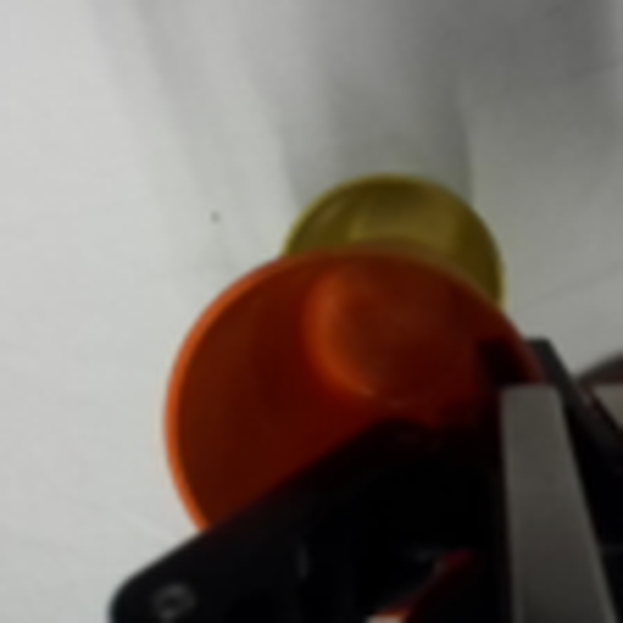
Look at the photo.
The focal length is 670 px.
Estimate how far from the lens pixel 102,353 is. 13.8 inches
Pixel 436,164 is how far from the camera? 11.3 inches
5 inches — is pixel 86,25 closer than that to the camera? no
Measure how far pixel 536,180 and pixel 436,164 are from each other. 1.7 inches
Is pixel 175,297 out past 30 inches from the camera? no
How far apart, point to point, are pixel 86,25 and pixel 553,52? 7.9 inches
